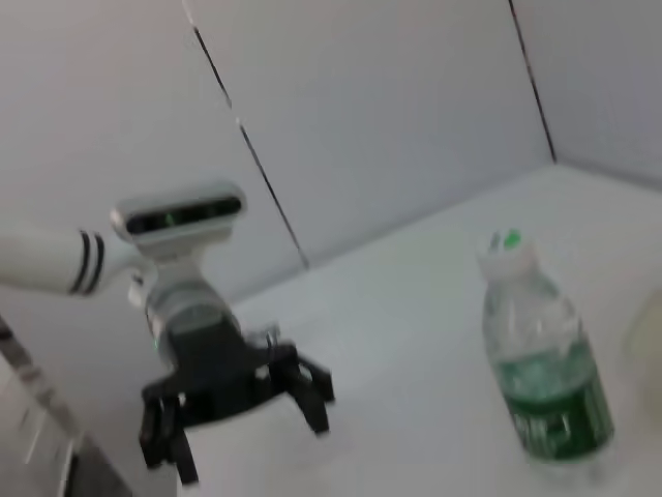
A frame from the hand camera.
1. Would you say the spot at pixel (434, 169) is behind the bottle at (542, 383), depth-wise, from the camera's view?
yes
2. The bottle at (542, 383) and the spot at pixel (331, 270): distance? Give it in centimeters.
roughly 54.4 centimeters
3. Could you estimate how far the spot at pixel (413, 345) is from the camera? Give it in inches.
Approximately 24.9 inches.
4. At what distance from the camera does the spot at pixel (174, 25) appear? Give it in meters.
Close to 0.788 meters.
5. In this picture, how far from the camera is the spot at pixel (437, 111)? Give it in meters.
Looks like 0.889 meters.
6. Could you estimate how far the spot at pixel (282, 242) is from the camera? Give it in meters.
Its depth is about 0.908 meters.
